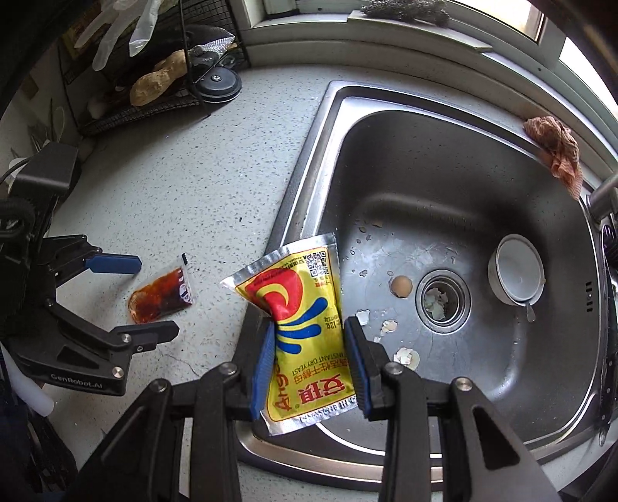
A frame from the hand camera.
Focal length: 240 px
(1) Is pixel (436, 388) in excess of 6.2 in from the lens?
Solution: No
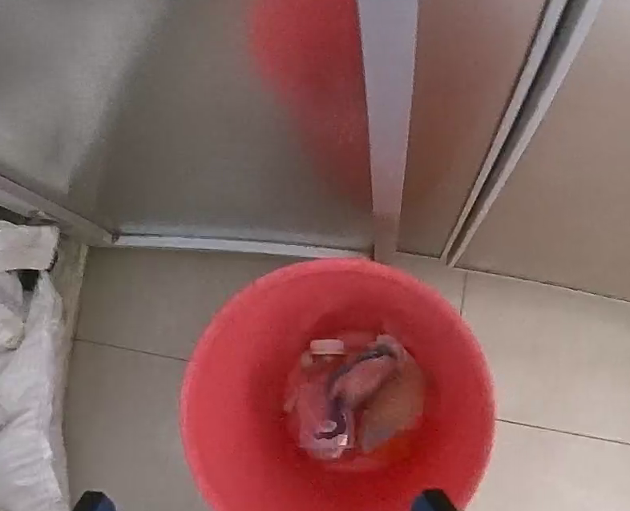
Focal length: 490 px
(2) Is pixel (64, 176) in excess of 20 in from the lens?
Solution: No
